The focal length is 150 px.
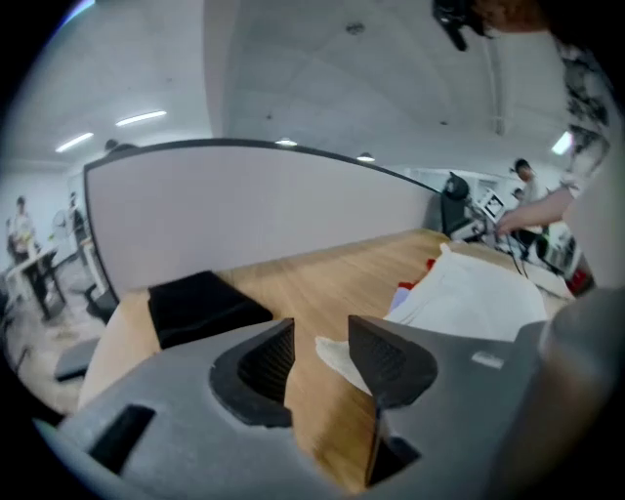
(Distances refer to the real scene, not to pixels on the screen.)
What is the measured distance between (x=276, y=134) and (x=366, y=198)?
220.04 inches

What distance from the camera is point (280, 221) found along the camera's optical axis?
31.1cm

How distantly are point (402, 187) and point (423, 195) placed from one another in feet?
0.89

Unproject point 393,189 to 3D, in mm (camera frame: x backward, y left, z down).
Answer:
(-499, -285, -214)

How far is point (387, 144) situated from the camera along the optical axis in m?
4.49

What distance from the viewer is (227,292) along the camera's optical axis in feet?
0.59

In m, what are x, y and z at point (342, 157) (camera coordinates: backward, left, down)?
(-0.341, -0.064, -0.228)

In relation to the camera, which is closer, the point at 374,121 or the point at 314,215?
the point at 314,215

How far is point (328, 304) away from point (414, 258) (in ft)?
0.98

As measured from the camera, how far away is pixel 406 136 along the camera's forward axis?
151.41 inches

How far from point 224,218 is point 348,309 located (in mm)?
262

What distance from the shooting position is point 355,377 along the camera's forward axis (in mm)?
100

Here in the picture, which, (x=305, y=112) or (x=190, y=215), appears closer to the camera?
(x=190, y=215)

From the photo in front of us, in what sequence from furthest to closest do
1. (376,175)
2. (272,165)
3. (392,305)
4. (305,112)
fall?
1. (305,112)
2. (376,175)
3. (272,165)
4. (392,305)

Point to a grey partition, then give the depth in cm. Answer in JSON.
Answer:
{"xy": [294, 206], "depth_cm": 31.7}

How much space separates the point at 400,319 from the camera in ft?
0.46

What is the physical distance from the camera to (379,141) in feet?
15.22

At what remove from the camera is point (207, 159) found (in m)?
0.20
